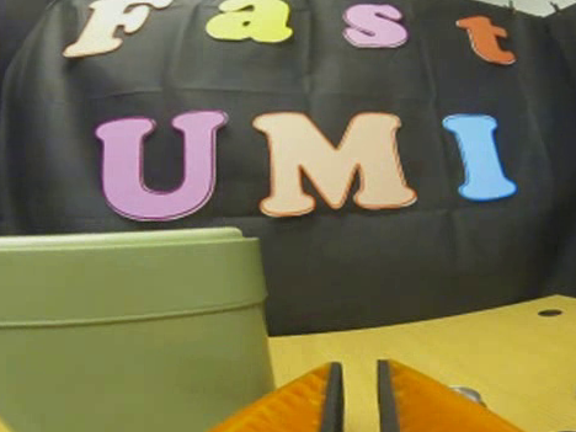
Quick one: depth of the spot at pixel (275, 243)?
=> ~34.0 in.
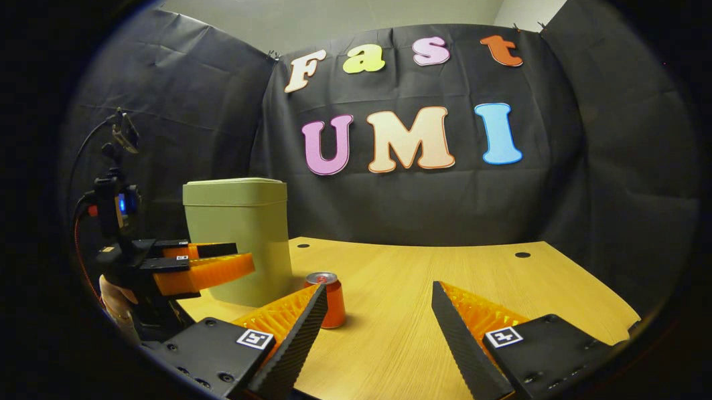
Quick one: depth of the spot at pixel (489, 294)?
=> ~13.9 in.
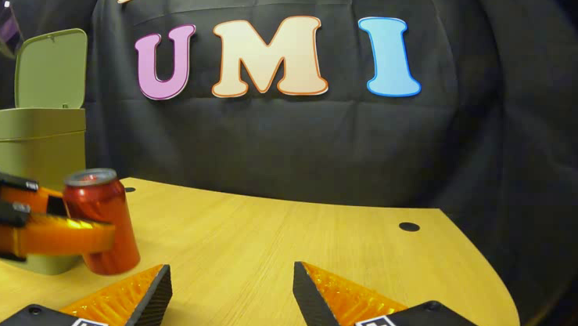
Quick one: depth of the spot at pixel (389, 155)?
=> ~26.6 in.
